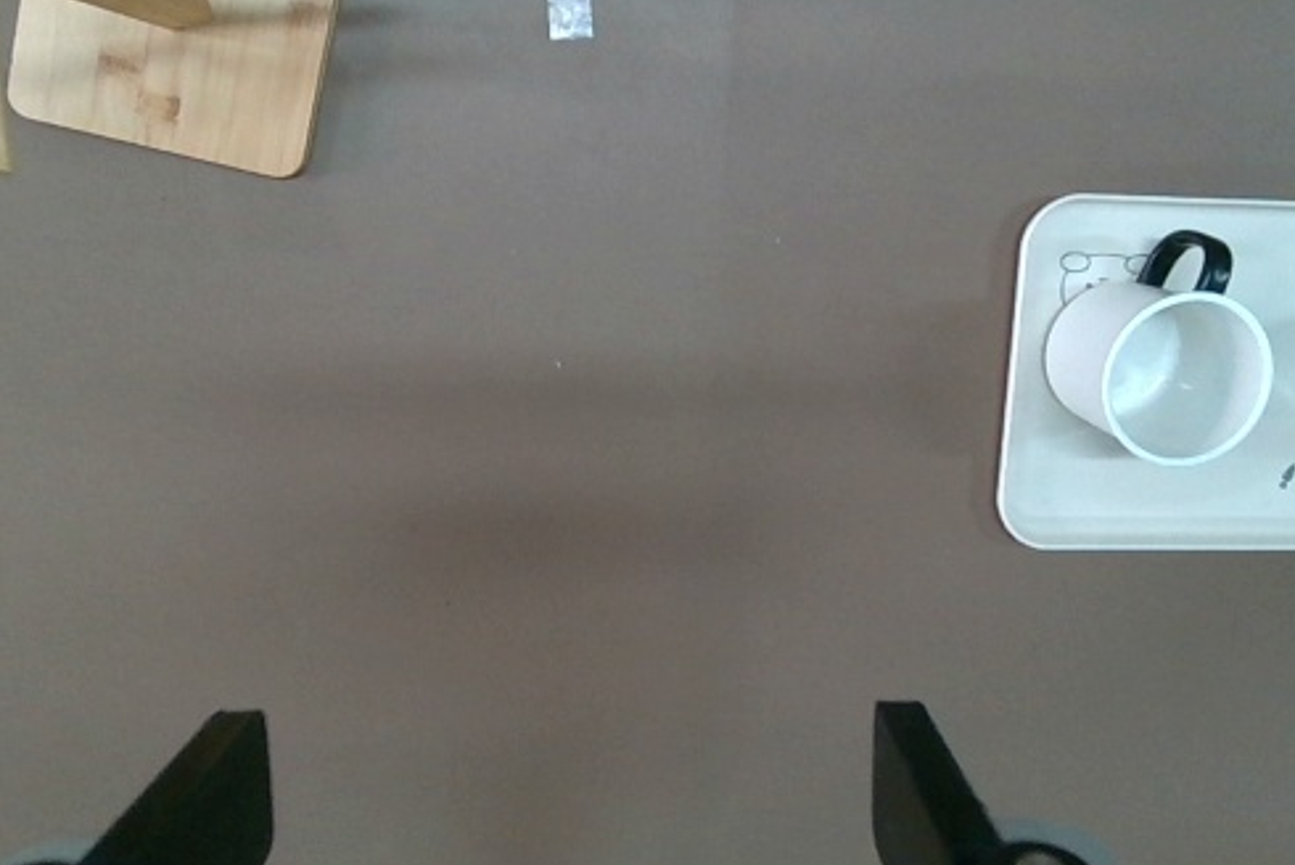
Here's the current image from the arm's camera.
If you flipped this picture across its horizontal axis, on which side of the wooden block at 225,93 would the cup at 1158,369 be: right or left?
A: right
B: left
A
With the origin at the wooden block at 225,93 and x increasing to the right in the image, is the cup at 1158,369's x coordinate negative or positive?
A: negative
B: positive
B
